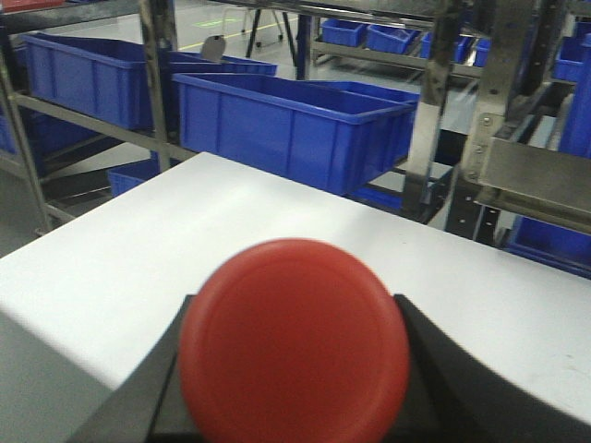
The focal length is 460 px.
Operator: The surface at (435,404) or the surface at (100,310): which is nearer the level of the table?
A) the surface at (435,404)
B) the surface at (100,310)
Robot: B
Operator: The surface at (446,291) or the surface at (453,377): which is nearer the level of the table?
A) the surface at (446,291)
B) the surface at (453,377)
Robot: A
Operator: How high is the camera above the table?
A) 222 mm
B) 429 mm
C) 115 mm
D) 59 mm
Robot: B
